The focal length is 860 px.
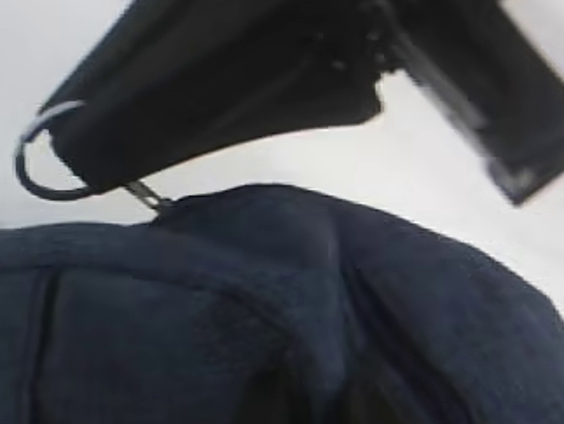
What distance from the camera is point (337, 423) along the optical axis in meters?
0.102

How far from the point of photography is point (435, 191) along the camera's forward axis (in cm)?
44.5

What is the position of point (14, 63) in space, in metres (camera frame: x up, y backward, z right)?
(0.068, -0.397, -0.122)

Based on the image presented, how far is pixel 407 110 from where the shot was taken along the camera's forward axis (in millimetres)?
460

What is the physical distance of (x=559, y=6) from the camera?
1.748 ft

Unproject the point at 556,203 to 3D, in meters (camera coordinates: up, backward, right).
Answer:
(0.005, -0.469, 0.150)

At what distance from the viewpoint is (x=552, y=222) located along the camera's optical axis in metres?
0.462

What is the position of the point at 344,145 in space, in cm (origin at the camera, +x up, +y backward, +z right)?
(3.4, -43.9, 3.2)

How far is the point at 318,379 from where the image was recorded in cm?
10.3

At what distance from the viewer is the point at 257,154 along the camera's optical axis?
1.377 feet

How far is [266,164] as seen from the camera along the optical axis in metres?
0.419

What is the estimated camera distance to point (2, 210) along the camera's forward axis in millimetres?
369

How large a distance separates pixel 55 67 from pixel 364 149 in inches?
6.17
